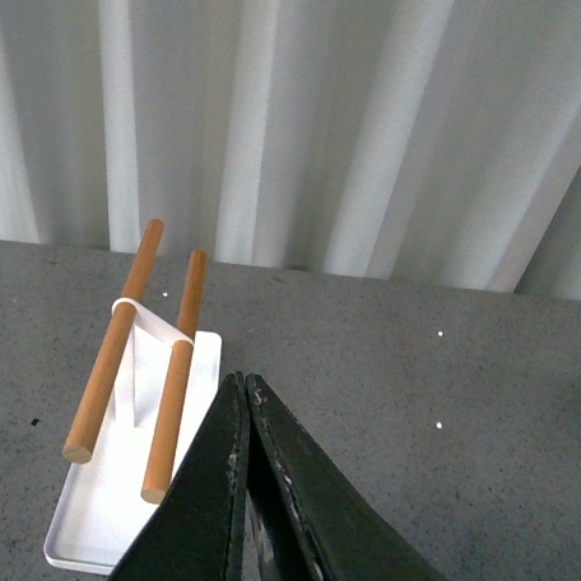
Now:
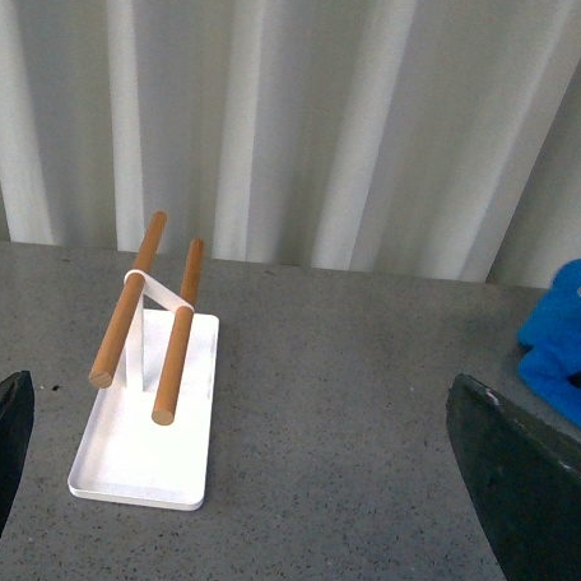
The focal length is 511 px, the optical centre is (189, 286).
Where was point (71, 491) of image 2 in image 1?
[48, 560]
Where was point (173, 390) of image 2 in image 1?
[167, 459]
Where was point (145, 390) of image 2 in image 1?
[138, 426]
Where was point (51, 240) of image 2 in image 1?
[37, 238]
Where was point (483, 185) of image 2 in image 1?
[521, 187]
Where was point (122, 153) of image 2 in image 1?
[115, 145]
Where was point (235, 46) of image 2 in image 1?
[245, 25]
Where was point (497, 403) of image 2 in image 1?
on the gripper
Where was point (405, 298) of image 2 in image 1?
[428, 312]
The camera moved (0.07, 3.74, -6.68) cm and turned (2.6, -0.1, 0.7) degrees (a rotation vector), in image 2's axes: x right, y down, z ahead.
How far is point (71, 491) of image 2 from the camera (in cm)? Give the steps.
Same point in image 1: (48, 560)
Lens distortion: small
With the camera's turn undone = (48, 560) rotated by (-2.6, 0.1, -0.7) degrees = (49, 592)
Disparity in y = 592 - 491 = 101 px
Pixels from centre = 592 - 286 = 306 px
Depth = (focal length × move down - pixels from centre × move ahead) / disparity = (511 × 3.74 - 306 × (-6.68)) / 101 = (1911.14 - (-2044.08)) / 101 = 3955.22 / 101 = 39.2 cm
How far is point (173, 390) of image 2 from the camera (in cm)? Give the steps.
Same point in image 1: (167, 459)
Lens distortion: small
With the camera's turn undone = (167, 459) rotated by (-2.6, 0.1, -0.7) degrees = (170, 486)
Disparity in y = 486 - 390 = 96 px
Pixels from centre = 486 - 286 = 200 px
Depth = (focal length × move down - pixels from centre × move ahead) / disparity = (511 × 3.74 - 200 × (-6.68)) / 96 = (1911.14 - (-1336)) / 96 = 3247.14 / 96 = 33.8 cm
